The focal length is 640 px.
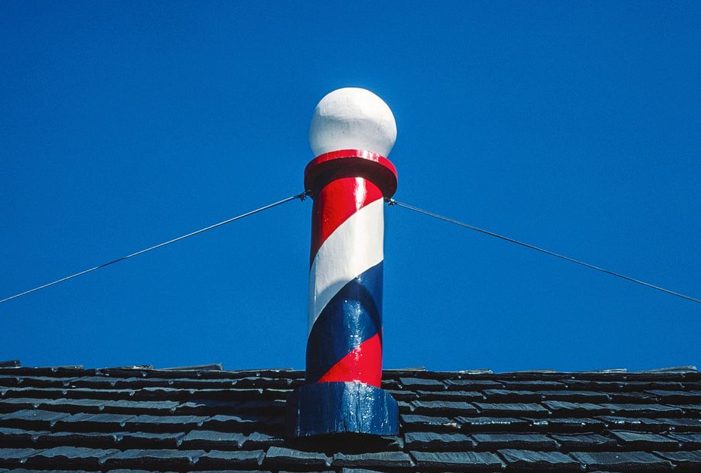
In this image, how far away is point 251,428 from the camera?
277 cm

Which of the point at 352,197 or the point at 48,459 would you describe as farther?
the point at 352,197

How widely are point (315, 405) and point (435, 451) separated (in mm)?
526

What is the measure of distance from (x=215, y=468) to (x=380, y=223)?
133 centimetres

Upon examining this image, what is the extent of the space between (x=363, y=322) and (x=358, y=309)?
0.06 m

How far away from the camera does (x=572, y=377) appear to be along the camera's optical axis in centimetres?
357

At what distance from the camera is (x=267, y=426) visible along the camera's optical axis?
9.14 feet

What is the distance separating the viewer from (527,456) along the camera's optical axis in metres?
2.57

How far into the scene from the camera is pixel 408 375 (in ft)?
11.4

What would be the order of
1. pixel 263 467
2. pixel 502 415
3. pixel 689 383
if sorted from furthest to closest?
pixel 689 383 → pixel 502 415 → pixel 263 467

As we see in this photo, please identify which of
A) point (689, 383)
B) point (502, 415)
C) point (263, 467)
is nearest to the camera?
point (263, 467)

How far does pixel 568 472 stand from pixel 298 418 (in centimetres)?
108

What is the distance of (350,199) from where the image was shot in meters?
3.03

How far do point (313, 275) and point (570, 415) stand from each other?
137cm

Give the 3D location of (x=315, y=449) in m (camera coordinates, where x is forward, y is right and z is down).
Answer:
(2.58, -0.14, 0.86)

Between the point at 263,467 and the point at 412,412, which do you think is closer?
the point at 263,467

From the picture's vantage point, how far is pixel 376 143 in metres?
3.23

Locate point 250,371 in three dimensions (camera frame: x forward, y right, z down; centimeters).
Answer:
(363, -56, 76)

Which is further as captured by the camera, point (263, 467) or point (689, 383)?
point (689, 383)

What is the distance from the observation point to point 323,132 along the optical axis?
3.21 metres

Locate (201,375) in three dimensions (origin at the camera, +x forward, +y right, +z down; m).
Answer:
(3.48, -0.80, 0.75)

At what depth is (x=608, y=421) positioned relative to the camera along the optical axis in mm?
2892

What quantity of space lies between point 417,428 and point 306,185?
129 centimetres
